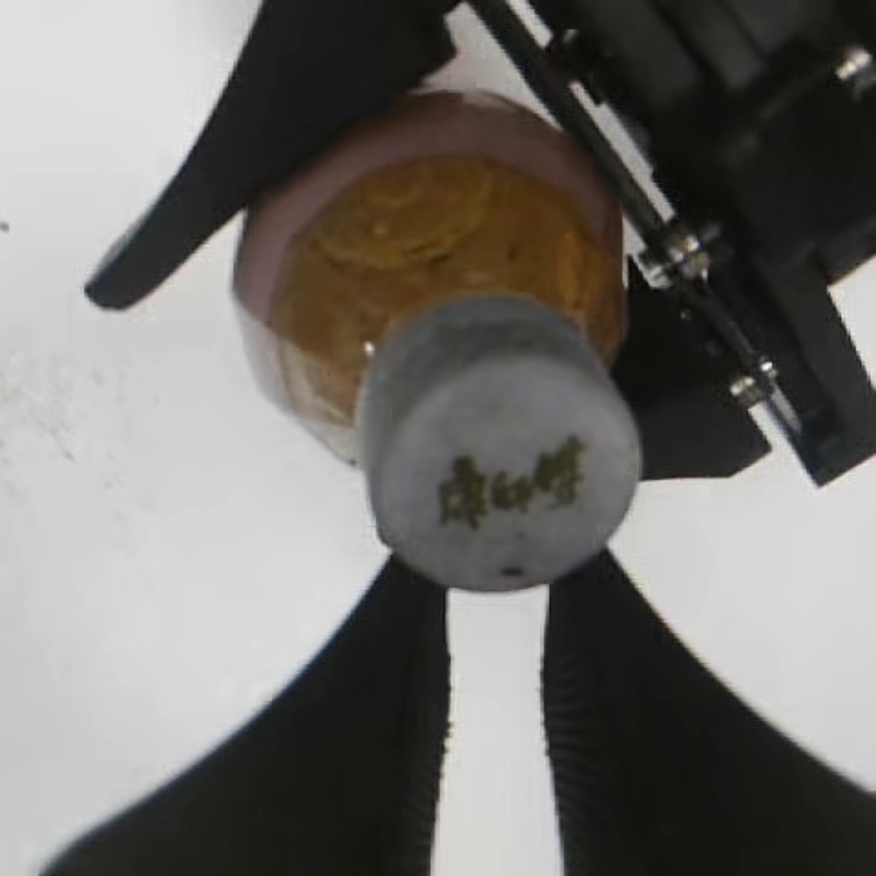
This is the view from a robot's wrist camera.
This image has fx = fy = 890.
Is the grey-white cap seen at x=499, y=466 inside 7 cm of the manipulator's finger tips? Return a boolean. true
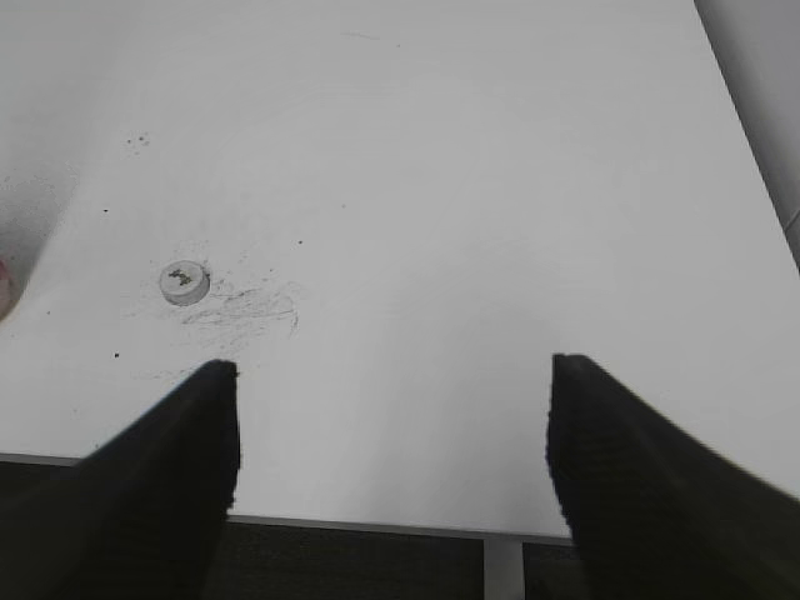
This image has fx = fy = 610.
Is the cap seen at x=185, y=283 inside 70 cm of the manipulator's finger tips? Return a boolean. true
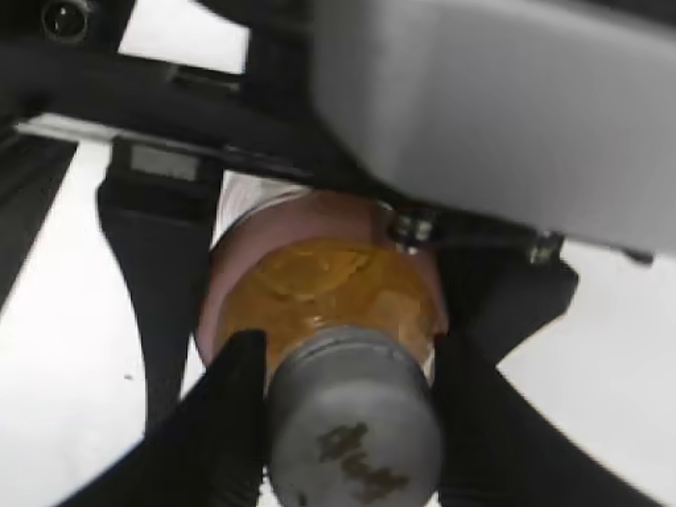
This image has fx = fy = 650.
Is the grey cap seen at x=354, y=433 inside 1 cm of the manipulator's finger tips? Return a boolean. false
